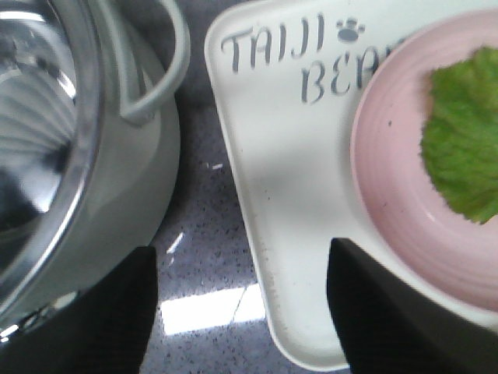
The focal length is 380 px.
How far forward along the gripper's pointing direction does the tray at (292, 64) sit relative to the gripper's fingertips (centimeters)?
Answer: I'd say 20.3 centimeters.
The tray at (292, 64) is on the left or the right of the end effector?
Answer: I'm going with right.
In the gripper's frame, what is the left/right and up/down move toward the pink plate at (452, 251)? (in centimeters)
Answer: The in-plane displacement from the gripper axis to the pink plate at (452, 251) amounts to 14.5 centimeters right and 7.5 centimeters down.
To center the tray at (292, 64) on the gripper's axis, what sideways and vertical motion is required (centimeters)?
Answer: The in-plane displacement from the gripper axis to the tray at (292, 64) amounts to 4.4 centimeters right and 3.9 centimeters up.
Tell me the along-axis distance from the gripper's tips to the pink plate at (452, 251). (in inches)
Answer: Close to 4.7 inches.
